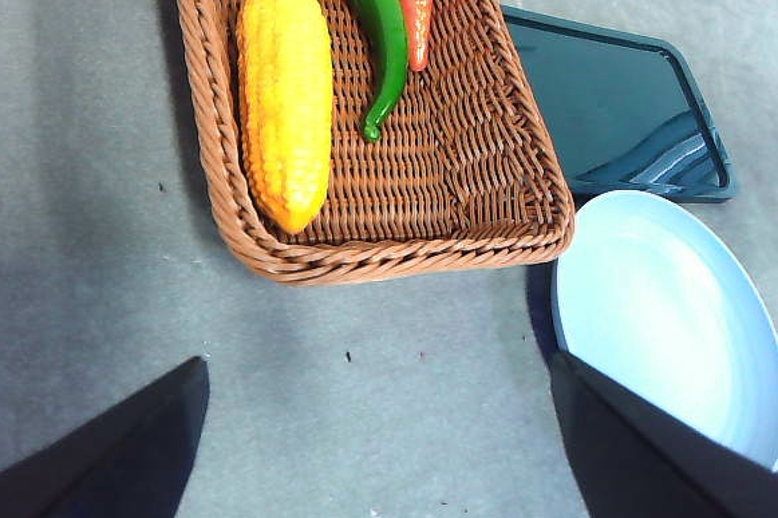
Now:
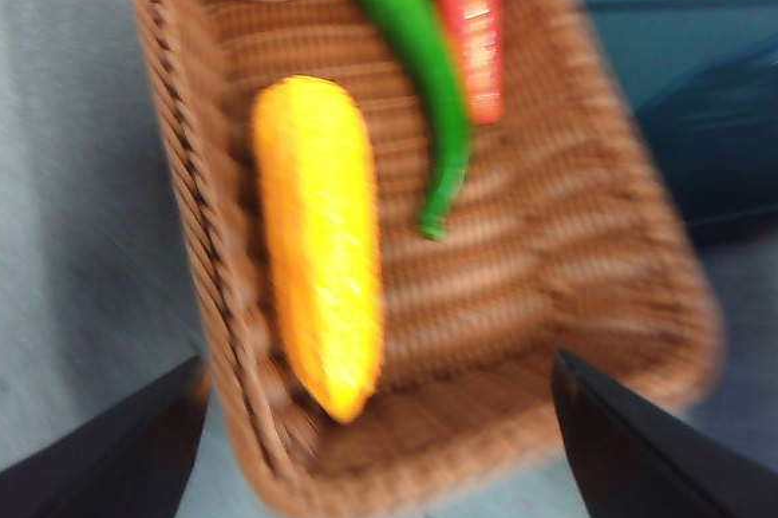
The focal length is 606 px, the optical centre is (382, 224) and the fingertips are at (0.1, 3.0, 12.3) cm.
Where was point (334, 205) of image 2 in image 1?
[305, 71]
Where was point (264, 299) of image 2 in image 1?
[240, 134]
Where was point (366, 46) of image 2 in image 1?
out of view
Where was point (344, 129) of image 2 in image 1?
[317, 22]
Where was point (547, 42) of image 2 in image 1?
[471, 9]
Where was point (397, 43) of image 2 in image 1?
out of view
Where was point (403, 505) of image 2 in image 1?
[342, 270]
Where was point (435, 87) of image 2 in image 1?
[382, 29]
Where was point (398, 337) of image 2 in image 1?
[335, 207]
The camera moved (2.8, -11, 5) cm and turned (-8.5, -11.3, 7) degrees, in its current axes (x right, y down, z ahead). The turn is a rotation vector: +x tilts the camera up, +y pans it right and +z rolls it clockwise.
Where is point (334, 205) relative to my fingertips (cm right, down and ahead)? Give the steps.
In image 1: (305, 71)
Lens distortion: small
Without the rotation = (305, 71) rotated by (8.5, 11.3, -7) degrees = (400, -24)
Disparity in y = -24 - 205 = -229 px
Pixels from centre = -24 - 224 = -248 px
Depth = (focal length * move down - pixels from centre * move ahead) / disparity = (606 * (-11) - (-248) * 5) / (-229) = (-6666 - (-1240)) / (-229) = -5426 / (-229) = 23.7 cm
Right of the camera = (x - centre x) * depth / focal length = (334 - 382) * 23.7 / 606 = -1.9 cm
Down from the camera = (y - centre y) * depth / focal length = (205 - 224) * 23.7 / 606 = -0.7 cm
Offset = (right, down, depth) - fingertips = (-1.9, -0.7, 23.7) - (0.1, 3.0, 12.3) = (-2.0, -3.7, 11.4) cm
Would closing now pinch that exact spot? no
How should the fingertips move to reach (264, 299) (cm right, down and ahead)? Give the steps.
In image 1: (240, 134)
Lens distortion: small
Without the rotation = (240, 134) rotated by (8.5, 11.3, -7) degrees = (344, 54)
Disparity in y = 54 - 299 = -245 px
Pixels from centre = 54 - 224 = -170 px
Depth = (focal length * move down - pixels from centre * move ahead) / disparity = (606 * (-11) - (-170) * 5) / (-245) = (-6666 - (-850)) / (-245) = -5816 / (-245) = 23.7 cm
Right of the camera = (x - centre x) * depth / focal length = (264 - 382) * 23.7 / 606 = -4.6 cm
Down from the camera = (y - centre y) * depth / focal length = (299 - 224) * 23.7 / 606 = 2.9 cm
Offset = (right, down, depth) - fingertips = (-4.6, 2.9, 23.7) - (0.1, 3.0, 12.3) = (-4.7, -0.1, 11.4) cm
Would closing now pinch that exact spot? no
